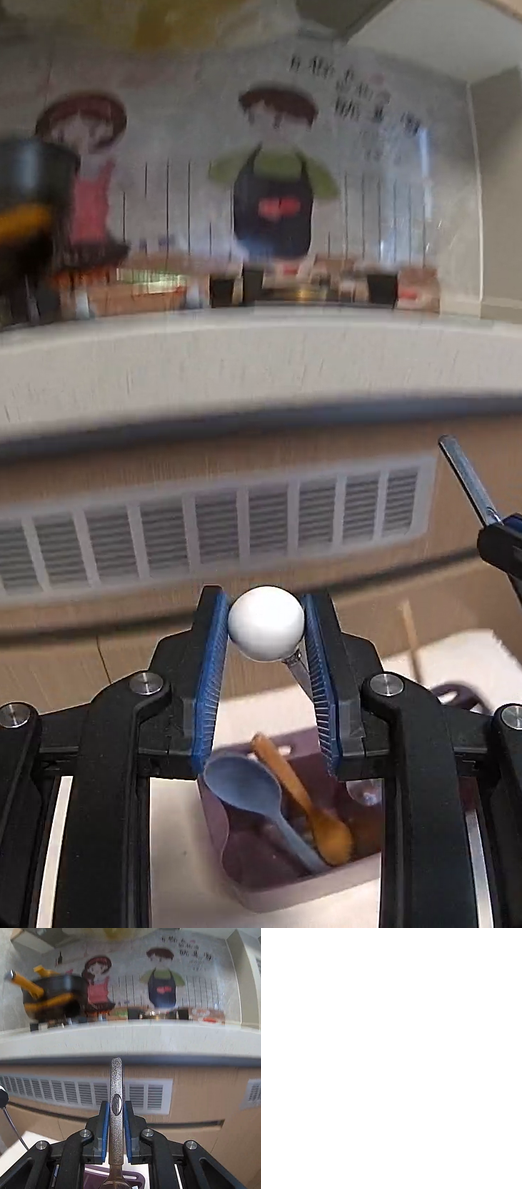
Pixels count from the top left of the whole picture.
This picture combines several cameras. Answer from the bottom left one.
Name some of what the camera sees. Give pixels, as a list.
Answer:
- sparkly silver handle [116, 1096]

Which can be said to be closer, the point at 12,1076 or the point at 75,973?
the point at 12,1076

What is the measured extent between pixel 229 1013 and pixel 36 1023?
1.05m

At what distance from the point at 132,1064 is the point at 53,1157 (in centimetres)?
22.7

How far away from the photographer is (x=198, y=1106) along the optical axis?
0.27m

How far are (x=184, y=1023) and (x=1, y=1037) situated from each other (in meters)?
0.81

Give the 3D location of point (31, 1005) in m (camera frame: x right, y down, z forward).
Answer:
(-0.380, -0.215, 0.435)

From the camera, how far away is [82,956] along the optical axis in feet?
2.41

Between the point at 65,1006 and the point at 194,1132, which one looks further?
the point at 65,1006

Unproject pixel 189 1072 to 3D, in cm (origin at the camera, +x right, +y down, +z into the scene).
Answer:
(11.5, 2.6, 26.2)

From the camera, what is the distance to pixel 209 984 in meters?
0.69

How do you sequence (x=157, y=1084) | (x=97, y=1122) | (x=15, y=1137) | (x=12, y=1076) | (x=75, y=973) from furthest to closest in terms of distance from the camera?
(x=75, y=973) > (x=15, y=1137) > (x=12, y=1076) > (x=157, y=1084) > (x=97, y=1122)

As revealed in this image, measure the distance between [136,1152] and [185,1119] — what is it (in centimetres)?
26.3

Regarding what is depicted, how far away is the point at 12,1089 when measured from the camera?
33.6 centimetres

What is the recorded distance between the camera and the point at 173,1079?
0.882 ft

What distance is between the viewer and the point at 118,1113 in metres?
0.10

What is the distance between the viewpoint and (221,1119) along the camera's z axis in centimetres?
27.3

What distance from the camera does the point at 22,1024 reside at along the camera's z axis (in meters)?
0.69
